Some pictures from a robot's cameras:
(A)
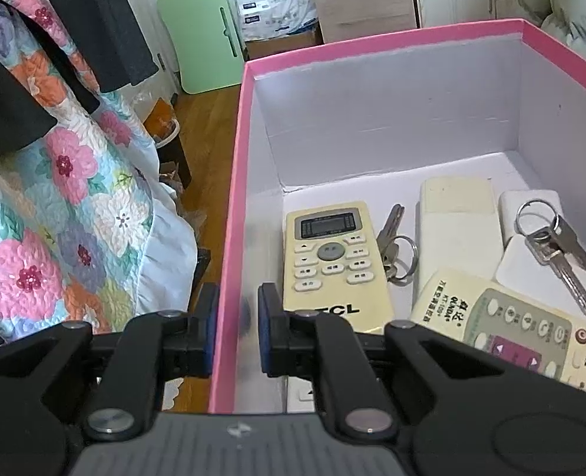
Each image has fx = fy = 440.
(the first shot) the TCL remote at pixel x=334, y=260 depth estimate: 242 mm
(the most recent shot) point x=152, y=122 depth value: 1413 mm
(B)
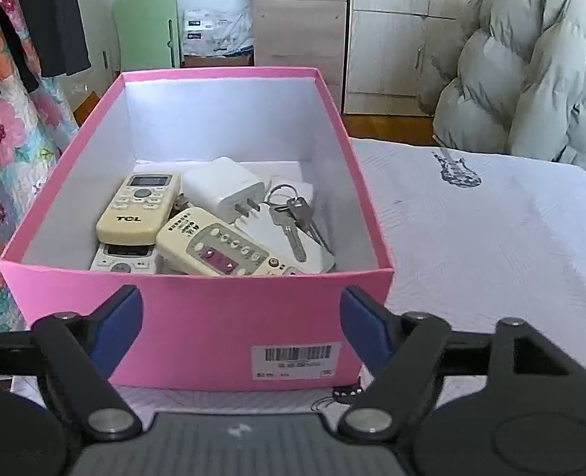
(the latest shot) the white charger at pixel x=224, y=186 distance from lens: 357 mm
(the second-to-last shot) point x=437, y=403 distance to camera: 66 mm
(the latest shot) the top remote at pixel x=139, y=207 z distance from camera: 359 mm
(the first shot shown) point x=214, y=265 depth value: 1318 mm
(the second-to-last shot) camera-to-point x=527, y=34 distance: 244 mm
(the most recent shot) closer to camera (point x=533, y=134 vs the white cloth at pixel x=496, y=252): the white cloth at pixel x=496, y=252
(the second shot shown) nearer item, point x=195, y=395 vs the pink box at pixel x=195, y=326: the pink box at pixel x=195, y=326
